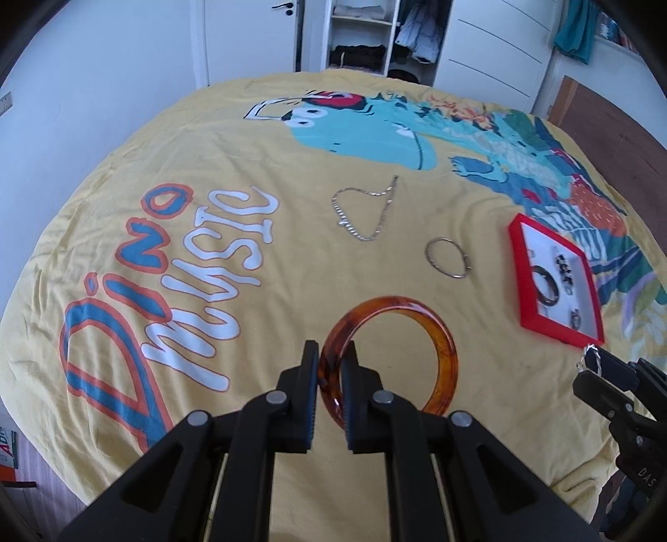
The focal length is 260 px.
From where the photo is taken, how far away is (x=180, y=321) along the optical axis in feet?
0.750

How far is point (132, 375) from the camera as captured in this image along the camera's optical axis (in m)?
0.189

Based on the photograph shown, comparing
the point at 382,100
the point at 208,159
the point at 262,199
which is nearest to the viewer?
the point at 262,199

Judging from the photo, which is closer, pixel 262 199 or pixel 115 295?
pixel 115 295

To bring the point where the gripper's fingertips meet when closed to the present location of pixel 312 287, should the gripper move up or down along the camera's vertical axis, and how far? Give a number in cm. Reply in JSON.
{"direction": "up", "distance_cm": 2.7}

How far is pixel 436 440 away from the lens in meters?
0.063

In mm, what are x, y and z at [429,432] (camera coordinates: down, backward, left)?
(47, -65, -31)

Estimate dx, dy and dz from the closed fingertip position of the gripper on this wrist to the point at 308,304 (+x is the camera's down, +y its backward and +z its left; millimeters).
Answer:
(-10, -138, 23)

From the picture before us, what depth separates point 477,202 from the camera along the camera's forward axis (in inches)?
15.53

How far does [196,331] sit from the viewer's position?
0.227 metres

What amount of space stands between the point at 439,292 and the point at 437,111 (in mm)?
748

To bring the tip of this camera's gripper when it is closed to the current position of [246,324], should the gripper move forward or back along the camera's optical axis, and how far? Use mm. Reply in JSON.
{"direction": "forward", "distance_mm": 111}

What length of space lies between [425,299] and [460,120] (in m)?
0.768

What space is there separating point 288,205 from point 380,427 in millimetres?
326

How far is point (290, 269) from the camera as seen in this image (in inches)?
11.44

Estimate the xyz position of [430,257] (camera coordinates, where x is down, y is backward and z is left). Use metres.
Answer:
(-0.031, -0.322, -0.133)

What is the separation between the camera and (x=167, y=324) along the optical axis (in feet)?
0.734

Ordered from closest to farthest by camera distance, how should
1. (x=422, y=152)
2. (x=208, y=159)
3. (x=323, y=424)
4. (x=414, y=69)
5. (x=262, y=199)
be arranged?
(x=323, y=424) < (x=262, y=199) < (x=208, y=159) < (x=422, y=152) < (x=414, y=69)

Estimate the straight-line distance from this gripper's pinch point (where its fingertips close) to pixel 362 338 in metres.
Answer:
0.126

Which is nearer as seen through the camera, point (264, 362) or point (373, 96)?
point (264, 362)

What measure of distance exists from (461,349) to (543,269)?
0.251 m

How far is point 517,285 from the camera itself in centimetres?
30.5

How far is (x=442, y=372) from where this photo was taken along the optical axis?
121mm

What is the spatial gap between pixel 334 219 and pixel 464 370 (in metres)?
0.250

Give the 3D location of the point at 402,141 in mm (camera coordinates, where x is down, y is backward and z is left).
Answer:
(-312, -496, -162)

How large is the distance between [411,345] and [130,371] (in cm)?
29.5

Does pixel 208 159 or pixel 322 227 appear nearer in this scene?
pixel 322 227
